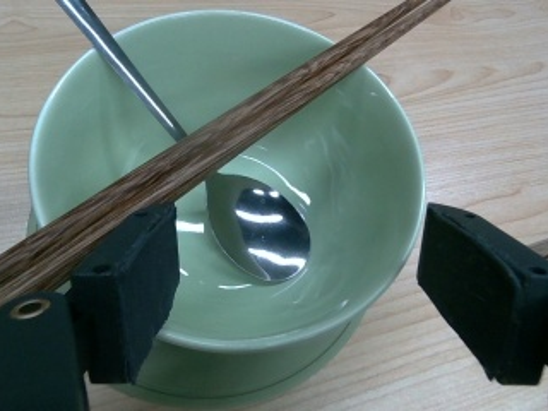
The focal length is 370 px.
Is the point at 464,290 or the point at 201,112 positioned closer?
the point at 464,290

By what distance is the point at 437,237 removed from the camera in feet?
0.304

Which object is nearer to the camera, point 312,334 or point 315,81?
point 312,334

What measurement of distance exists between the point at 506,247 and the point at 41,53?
9.26 inches

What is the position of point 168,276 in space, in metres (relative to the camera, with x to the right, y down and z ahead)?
(-0.025, 0.017, 0.086)

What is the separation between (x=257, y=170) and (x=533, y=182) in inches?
6.81

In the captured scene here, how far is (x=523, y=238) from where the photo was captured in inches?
8.17

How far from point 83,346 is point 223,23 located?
4.84 inches

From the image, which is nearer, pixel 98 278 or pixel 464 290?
pixel 98 278

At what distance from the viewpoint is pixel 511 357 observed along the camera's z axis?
2.78 inches

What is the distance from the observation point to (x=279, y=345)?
0.094 m

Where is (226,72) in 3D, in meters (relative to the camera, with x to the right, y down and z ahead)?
(-0.020, -0.055, 0.155)

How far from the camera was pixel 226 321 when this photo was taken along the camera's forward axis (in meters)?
0.129

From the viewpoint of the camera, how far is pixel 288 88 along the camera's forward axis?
13.1 cm

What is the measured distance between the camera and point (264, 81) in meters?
0.158

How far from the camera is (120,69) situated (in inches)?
4.89

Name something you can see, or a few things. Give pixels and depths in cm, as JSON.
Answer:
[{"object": "green bowl", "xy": [379, 146], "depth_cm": 14.0}]

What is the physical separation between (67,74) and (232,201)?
68mm
